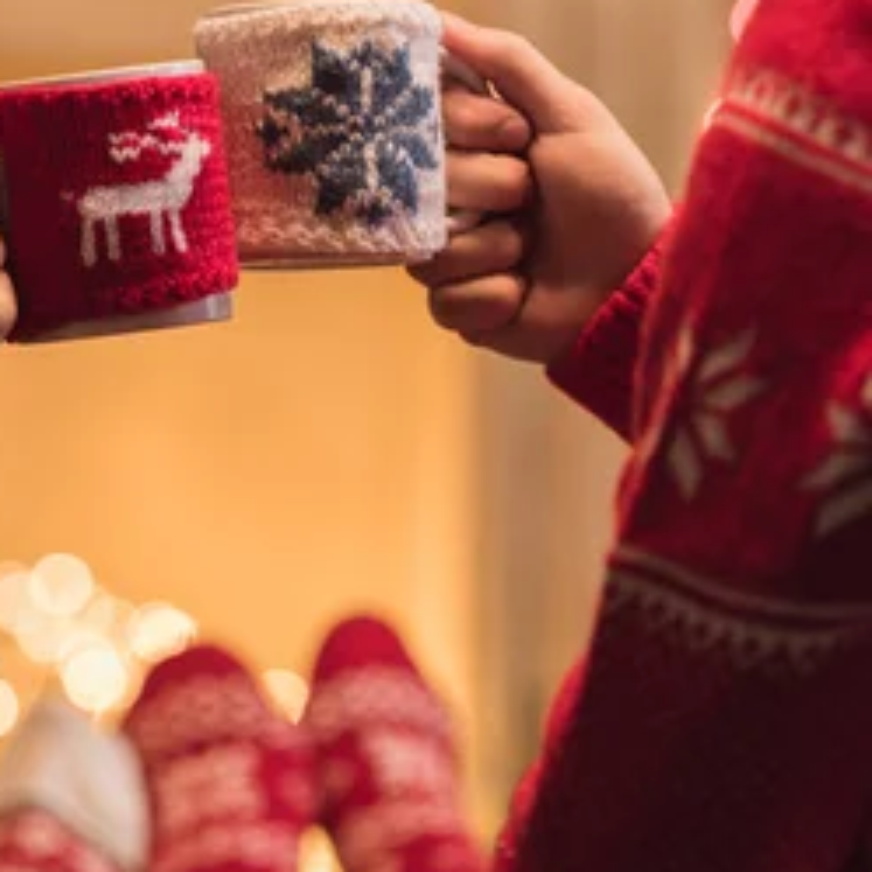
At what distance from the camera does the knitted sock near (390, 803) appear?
2152 millimeters
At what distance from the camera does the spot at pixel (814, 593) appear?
1186 millimeters
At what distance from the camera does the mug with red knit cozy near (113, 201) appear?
1381 millimeters
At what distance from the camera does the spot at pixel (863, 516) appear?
1179 millimeters
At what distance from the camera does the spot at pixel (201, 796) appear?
2155 millimeters
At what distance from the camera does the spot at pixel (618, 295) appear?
1525 millimeters
